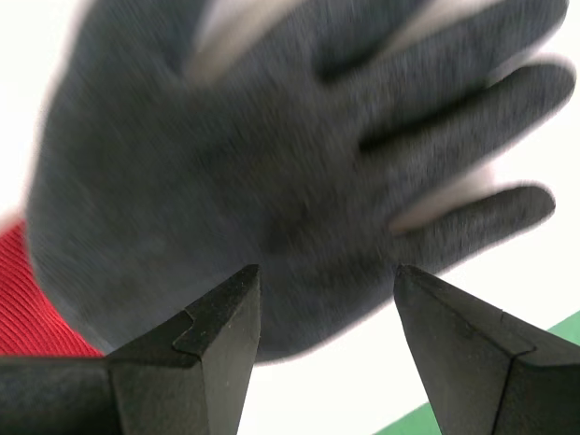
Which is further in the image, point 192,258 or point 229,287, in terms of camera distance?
point 192,258

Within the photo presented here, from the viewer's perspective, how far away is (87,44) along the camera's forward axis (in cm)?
10.3

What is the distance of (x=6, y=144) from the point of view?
0.127m

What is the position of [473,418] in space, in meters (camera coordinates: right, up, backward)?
(0.034, -0.038, -0.067)

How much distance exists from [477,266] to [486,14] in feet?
0.275

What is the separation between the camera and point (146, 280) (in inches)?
5.18

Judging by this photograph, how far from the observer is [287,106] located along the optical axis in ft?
0.330

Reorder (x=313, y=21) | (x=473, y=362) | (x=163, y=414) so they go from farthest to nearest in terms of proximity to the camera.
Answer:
(x=313, y=21) → (x=473, y=362) → (x=163, y=414)

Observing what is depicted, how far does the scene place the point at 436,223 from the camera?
0.115 meters

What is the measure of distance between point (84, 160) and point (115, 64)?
3.2 cm

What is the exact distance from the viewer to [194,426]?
54 millimetres

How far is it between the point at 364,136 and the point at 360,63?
2.0 centimetres

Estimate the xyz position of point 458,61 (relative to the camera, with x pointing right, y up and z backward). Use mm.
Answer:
(46, 43, -99)

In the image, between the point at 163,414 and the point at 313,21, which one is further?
the point at 313,21

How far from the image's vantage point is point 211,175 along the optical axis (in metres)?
0.113

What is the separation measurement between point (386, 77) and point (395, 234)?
47mm

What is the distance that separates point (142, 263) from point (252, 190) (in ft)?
0.165

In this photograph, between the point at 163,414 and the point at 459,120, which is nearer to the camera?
the point at 163,414

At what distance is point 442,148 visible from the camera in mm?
104

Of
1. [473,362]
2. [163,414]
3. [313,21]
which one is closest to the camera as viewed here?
[163,414]

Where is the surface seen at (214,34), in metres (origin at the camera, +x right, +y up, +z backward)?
(-0.021, 0.052, -0.103)

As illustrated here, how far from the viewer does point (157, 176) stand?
0.380 feet

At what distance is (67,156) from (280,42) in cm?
7.5
